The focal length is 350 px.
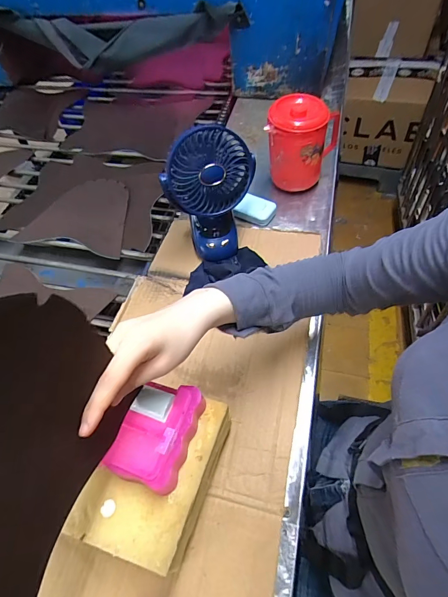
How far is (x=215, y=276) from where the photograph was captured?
59.5 cm

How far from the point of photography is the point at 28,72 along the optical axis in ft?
3.859

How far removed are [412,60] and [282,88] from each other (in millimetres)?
923

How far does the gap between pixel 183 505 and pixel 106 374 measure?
0.177m

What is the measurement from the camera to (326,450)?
50.7 centimetres

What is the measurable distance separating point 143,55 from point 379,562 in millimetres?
1123

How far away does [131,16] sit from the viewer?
84.6cm

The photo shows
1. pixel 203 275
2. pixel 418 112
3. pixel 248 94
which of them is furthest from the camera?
pixel 418 112

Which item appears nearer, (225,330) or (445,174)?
(225,330)

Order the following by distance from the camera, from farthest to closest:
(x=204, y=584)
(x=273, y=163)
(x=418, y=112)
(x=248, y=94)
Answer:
(x=418, y=112), (x=248, y=94), (x=273, y=163), (x=204, y=584)

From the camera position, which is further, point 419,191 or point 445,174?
point 419,191

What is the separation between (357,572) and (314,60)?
39.81 inches

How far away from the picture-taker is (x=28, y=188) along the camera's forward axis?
874mm

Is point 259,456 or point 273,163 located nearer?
point 259,456

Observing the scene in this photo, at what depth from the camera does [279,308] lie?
0.400 m

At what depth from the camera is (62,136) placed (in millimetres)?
1015

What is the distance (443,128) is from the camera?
1.051 meters

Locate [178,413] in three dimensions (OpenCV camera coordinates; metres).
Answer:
(-0.049, 0.124, 0.374)

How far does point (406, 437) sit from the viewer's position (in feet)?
0.866

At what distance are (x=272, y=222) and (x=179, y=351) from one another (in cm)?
43.8

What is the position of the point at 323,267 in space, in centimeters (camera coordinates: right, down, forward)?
(12.4, -3.8, 43.3)

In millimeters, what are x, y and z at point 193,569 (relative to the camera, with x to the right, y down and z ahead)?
(-36, 319, 407)

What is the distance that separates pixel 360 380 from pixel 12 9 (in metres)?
1.520
